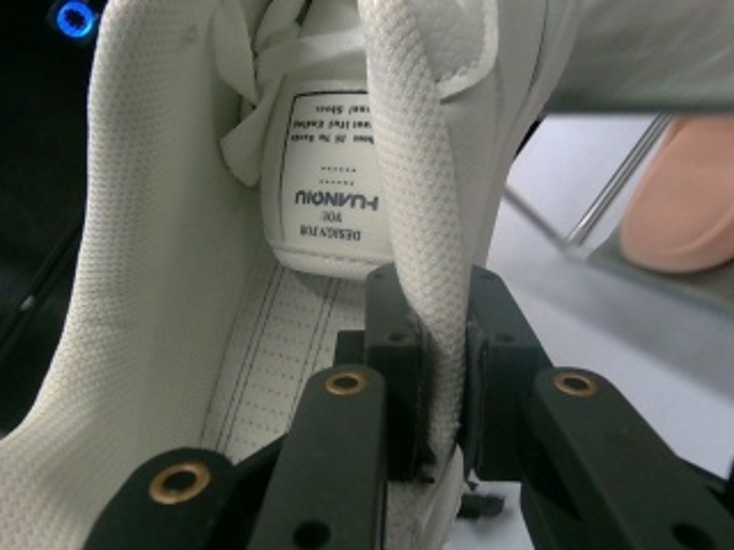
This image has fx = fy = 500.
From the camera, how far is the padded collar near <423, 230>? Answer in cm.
Close to 8.4 centimetres.
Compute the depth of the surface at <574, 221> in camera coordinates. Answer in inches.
Its depth is about 17.1 inches.
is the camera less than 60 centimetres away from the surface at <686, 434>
Yes.
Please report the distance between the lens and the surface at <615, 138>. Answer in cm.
About 44.6 centimetres.
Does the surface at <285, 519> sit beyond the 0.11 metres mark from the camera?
No.
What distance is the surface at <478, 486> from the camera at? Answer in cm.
36.9 centimetres, roughly.
